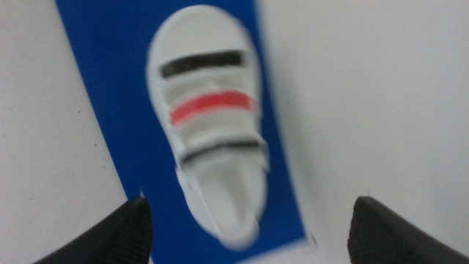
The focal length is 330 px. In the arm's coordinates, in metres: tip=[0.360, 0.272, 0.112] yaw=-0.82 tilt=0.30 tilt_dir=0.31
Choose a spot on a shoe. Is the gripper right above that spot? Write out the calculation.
Shoe: pixel (209, 139)
Spot straight below the gripper: (233, 183)
Error right in the picture ≈ -0.013 m
Error up in the picture ≈ 0.023 m
Picture right, in the arm's axes = (cos(yaw), sin(yaw)) = (cos(-0.82), sin(-0.82)) = (0.682, -0.731)
Picture up, in the arm's axes = (-sin(yaw), cos(yaw)) = (0.731, 0.682)
Move = error right · picture right + error up · picture up = -0.013 · (0.682, -0.731) + 0.023 · (0.731, 0.682) = (0.008, 0.025) m
New position = tip + move = (0.360, 0.272) + (0.008, 0.025) = (0.368, 0.297) m
Length of the move = √(0.008² + 0.025²) = 0.026 m
Lined up (within 0.02 m)? 0.026 ≥ 0.02, so no
